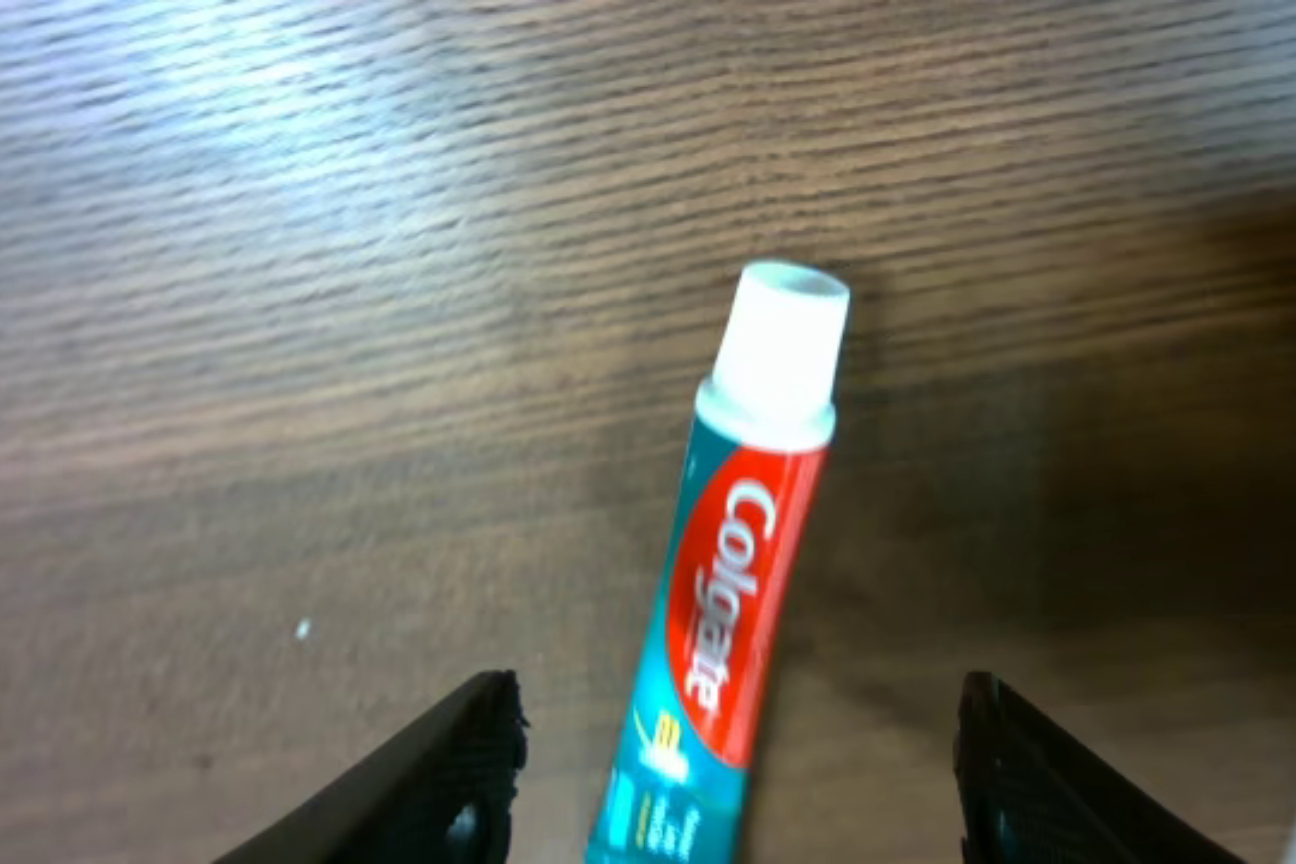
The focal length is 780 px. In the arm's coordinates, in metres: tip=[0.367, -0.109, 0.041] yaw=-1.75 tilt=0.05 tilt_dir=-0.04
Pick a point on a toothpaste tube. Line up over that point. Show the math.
Toothpaste tube: at (766, 418)
Going straight down, the gripper lands at: (741, 563)
Gap right in the picture ≈ 0.004 m
Gap up in the picture ≈ 0.024 m
Picture right, in the arm's axes = (cos(yaw), sin(yaw)) = (cos(-1.75), sin(-1.75)) = (-0.178, -0.984)
Picture up, in the arm's axes = (-sin(yaw), cos(yaw)) = (0.984, -0.178)
Move = gap right * picture right + gap up * picture up = 0.004 * (-0.178, -0.984) + 0.024 * (0.984, -0.178) = (0.023, -0.008) m
Goal = tip + move = (0.367, -0.109) + (0.023, -0.008) = (0.390, -0.117) m
Distance to move = sqrt(0.023^2 + (-0.008)^2) = 0.024 m
Lined up before the move (within 0.02 m)? 0.024 >= 0.02, so no
